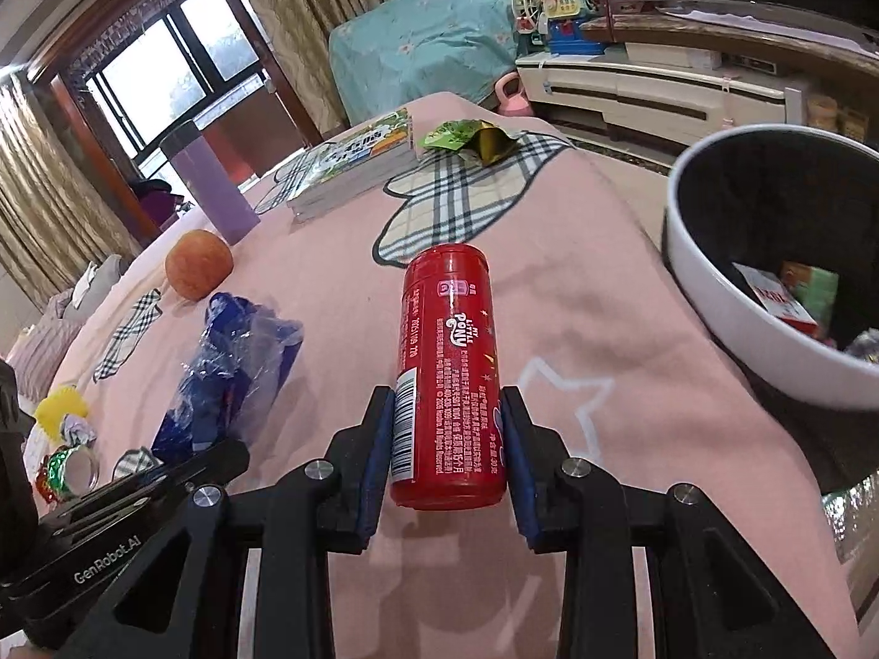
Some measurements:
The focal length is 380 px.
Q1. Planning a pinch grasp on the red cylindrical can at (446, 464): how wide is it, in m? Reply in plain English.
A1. The red cylindrical can at (446, 464) has a width of 0.029m.

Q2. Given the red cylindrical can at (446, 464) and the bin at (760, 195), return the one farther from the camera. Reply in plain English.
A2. Of the two, the red cylindrical can at (446, 464) and the bin at (760, 195), the farther is the bin.

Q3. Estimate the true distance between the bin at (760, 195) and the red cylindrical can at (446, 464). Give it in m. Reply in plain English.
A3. Measured in 3D, the distance from the bin at (760, 195) to the red cylindrical can at (446, 464) is 0.277m.

